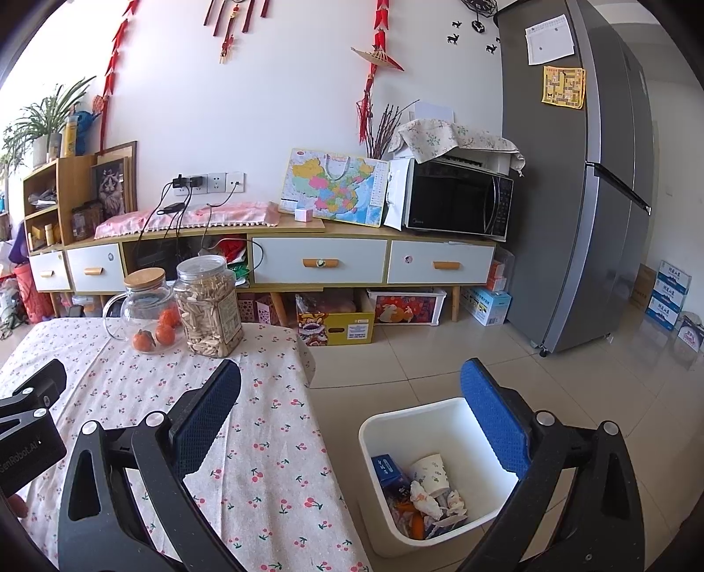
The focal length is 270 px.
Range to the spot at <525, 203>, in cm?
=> Around 101 cm.
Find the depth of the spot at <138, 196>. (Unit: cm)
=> It's roughly 93 cm from the lens.
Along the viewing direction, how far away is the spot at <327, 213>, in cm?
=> I'd say 105 cm.
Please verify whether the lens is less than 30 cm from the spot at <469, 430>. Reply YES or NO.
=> NO
